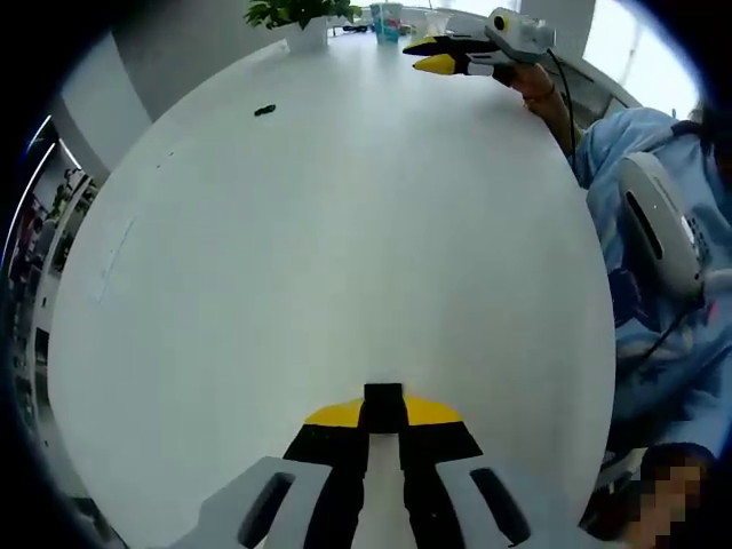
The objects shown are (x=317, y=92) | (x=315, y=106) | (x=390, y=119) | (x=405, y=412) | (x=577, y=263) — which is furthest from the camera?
(x=317, y=92)

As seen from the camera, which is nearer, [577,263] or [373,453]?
[373,453]

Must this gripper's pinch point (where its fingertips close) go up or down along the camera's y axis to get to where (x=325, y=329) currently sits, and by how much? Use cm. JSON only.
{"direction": "up", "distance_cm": 2.6}

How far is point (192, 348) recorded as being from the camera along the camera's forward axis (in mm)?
135

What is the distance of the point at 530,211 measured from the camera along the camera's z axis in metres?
0.169

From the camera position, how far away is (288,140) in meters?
0.217

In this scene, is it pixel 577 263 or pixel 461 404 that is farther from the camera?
pixel 577 263

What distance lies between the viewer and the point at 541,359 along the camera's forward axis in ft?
0.409

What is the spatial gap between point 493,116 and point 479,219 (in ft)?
0.667

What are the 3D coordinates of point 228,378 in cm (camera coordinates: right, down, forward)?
(-9.8, 5.8, 12.8)

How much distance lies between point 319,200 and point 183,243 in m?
0.142

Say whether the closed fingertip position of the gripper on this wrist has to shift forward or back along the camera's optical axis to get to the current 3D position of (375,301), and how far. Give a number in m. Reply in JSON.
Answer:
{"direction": "forward", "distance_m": 0.020}

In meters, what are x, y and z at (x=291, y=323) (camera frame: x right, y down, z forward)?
(-0.053, 0.021, 0.141)

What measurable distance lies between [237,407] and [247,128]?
332 millimetres

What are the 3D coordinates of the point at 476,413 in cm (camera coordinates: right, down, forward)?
(5.6, 7.1, 11.7)

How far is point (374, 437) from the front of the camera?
0.114m

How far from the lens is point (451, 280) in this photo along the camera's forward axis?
148 millimetres

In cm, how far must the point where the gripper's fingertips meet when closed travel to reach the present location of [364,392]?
0.8

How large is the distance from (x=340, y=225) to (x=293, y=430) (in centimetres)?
13.8

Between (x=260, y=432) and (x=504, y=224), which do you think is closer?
(x=260, y=432)

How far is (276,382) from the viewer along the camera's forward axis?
5.01 inches

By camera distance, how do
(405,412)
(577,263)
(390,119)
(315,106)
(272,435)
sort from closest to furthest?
(405,412)
(272,435)
(577,263)
(390,119)
(315,106)

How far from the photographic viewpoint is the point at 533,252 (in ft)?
0.504

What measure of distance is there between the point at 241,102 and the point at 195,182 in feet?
0.800

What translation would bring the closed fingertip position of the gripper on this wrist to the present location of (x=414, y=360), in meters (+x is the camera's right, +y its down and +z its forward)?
(0.023, -0.010, 0.006)

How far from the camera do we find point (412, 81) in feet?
0.909

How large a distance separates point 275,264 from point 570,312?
21.5 cm
